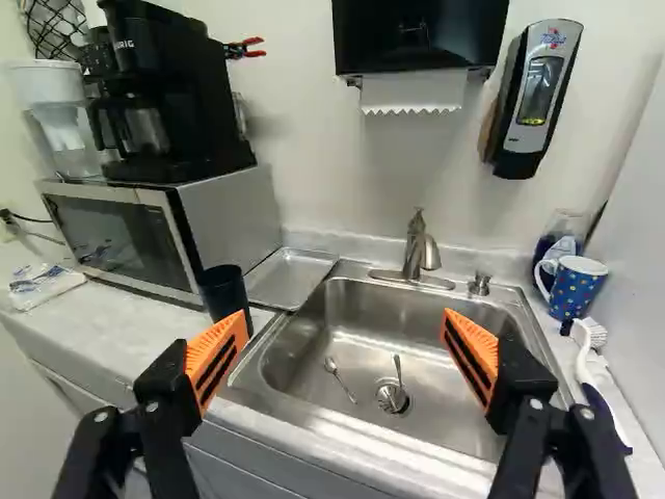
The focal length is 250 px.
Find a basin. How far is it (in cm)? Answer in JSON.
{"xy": [358, 319], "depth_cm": 79.4}
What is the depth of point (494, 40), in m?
0.398
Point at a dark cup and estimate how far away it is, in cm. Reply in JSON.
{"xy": [230, 290], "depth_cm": 48.4}
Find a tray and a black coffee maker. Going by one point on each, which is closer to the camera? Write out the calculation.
Tray: at (281, 283), depth ~ 74.8 cm
Black coffee maker: at (162, 114), depth ~ 58.4 cm
Depths: 58.4 < 74.8
Closer: black coffee maker
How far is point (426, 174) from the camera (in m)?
0.735
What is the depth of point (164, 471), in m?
0.082
